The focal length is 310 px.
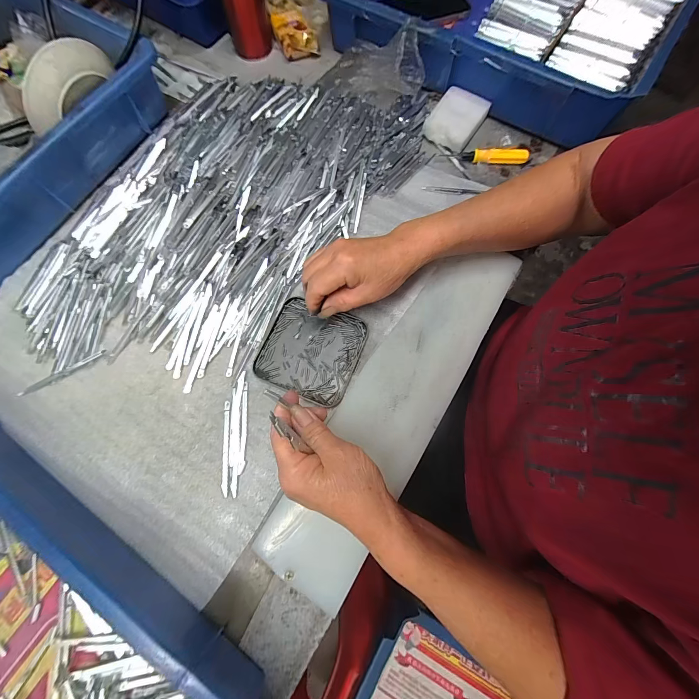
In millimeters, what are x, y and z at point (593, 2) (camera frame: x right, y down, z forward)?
(293, -416, 371)

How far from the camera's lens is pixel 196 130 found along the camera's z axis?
1.260 feet

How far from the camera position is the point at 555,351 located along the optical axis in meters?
0.248

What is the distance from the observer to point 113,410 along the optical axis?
0.319 meters

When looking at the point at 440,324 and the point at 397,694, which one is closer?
the point at 440,324

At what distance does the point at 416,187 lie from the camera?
39.3 centimetres

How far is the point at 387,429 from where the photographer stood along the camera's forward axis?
305 millimetres

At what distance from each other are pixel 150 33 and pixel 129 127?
23.7 cm

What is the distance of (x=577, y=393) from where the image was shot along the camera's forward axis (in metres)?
0.212

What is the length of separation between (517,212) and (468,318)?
10.9 cm

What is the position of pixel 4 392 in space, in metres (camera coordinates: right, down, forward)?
(-0.355, 0.044, 0.318)

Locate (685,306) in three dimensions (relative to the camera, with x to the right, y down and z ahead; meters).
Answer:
(0.193, -0.025, 0.178)

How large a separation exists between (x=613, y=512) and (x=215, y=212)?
0.421 meters

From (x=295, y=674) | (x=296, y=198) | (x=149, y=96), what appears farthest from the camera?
(x=149, y=96)

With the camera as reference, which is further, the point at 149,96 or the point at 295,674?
the point at 149,96

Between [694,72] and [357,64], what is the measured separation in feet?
4.626

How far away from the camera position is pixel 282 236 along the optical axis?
1.201ft

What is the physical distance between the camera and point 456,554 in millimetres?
231

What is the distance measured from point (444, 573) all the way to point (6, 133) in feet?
2.103

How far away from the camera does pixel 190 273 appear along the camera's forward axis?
32.9 cm

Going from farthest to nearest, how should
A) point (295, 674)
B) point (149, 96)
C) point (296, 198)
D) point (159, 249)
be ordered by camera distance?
point (149, 96)
point (296, 198)
point (159, 249)
point (295, 674)

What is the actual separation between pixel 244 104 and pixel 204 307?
0.947ft

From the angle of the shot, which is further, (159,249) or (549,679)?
(159,249)
